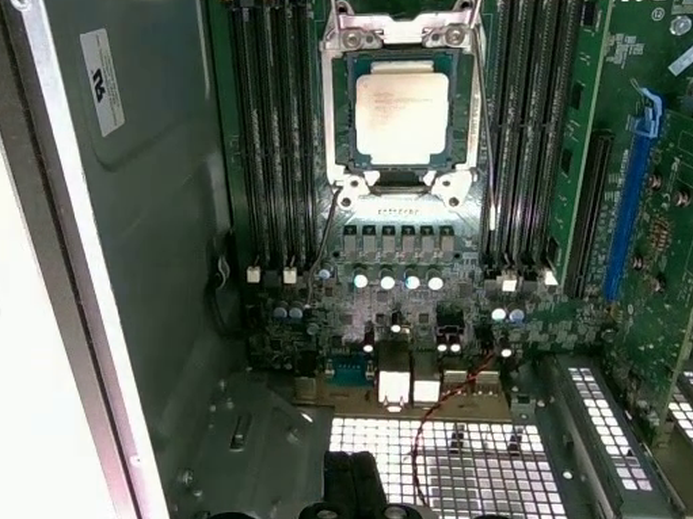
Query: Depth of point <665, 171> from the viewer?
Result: 242 mm
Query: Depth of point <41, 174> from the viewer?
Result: 126 mm
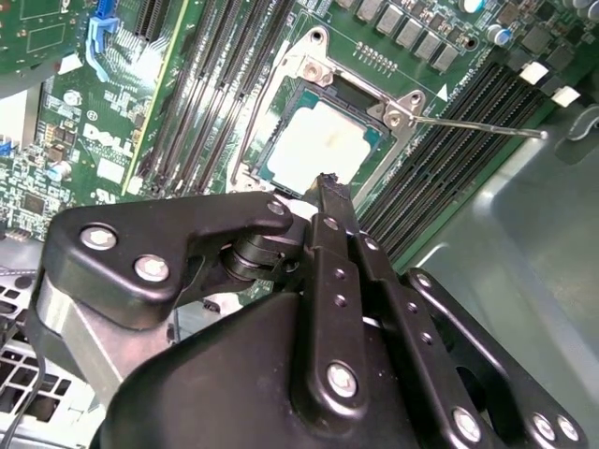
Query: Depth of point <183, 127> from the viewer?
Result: 187 mm
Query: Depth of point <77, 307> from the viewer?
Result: 69 mm
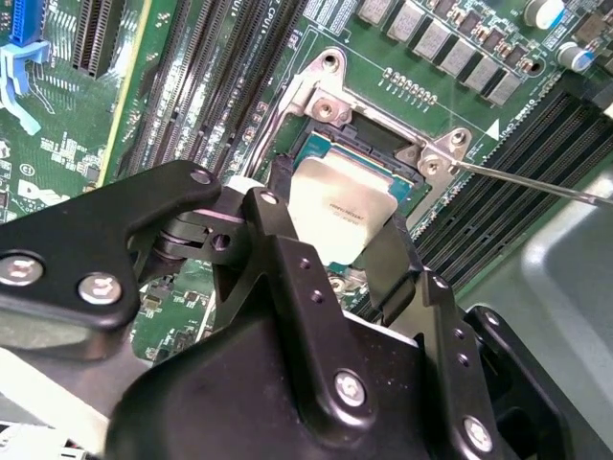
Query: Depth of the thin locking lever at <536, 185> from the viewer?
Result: 123 mm
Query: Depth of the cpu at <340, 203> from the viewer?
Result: 148 mm
